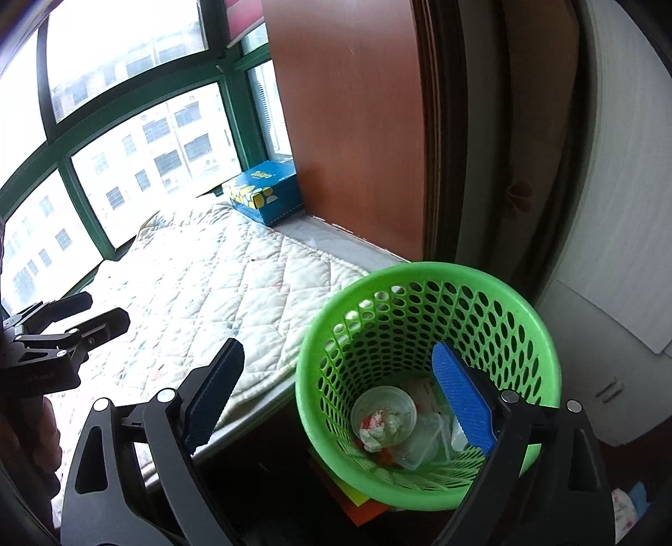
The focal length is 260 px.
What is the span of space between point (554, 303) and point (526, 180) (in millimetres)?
277

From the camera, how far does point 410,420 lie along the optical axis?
1.018ft

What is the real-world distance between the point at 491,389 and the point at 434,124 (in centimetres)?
27.5

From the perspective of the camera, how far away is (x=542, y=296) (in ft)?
1.461

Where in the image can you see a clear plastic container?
(424, 441)

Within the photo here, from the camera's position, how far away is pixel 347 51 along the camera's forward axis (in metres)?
0.243

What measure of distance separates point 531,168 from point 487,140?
4.50 inches

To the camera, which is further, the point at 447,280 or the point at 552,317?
the point at 552,317

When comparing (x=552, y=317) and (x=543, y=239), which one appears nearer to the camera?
(x=552, y=317)

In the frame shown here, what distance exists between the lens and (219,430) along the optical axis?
242 mm

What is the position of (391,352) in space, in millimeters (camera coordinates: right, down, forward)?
(85, 130, 394)

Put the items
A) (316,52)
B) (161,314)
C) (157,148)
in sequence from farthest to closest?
1. (157,148)
2. (161,314)
3. (316,52)

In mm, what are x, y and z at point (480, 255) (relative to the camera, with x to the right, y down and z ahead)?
(395, -44, 643)

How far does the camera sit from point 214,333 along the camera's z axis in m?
0.350

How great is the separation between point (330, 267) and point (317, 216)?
0.169 m

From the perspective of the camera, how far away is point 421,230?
34.4cm

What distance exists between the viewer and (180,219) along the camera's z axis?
672mm

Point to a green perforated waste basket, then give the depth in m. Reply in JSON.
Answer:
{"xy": [424, 378], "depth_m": 0.425}

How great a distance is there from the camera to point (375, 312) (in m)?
0.330
